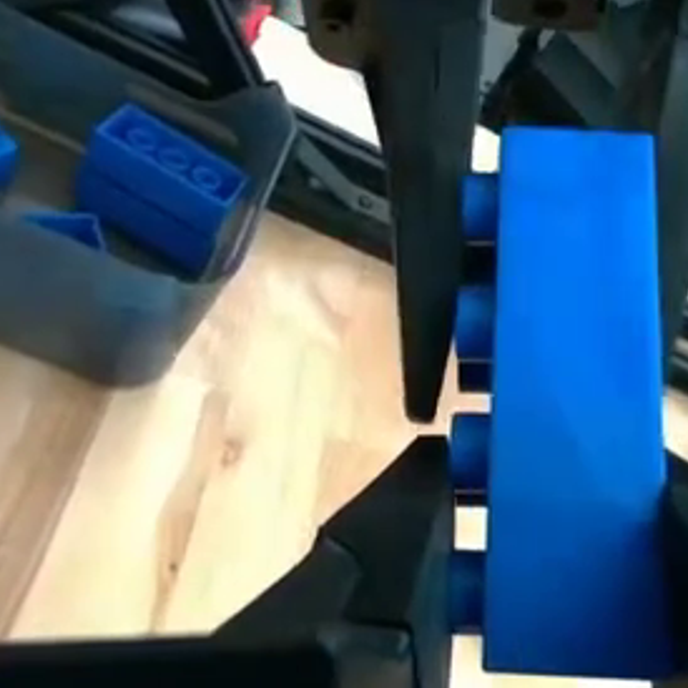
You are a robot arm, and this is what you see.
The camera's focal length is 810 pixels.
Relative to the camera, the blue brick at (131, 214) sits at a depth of 36.9 cm.
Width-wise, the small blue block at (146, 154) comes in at 3.4 cm.
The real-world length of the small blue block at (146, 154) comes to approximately 6.6 cm.
